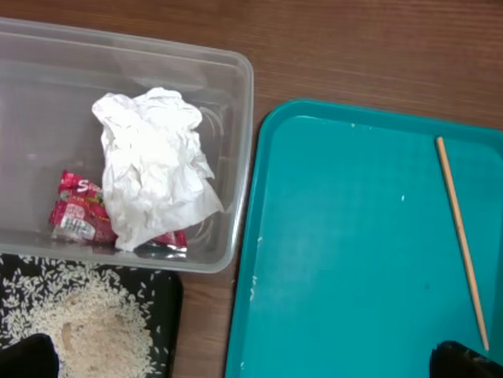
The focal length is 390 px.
The physical width of the white tissue located at x=160, y=198 comes out to 0.098 metres.
The red wrapper located at x=80, y=220 sits 0.376 metres from the camera.
The red wrapper located at x=80, y=220 and the white tissue located at x=160, y=198 sit about 0.081 metres from each other.
Judging by eye, the white tissue located at x=160, y=198 is 0.375 metres from the camera.
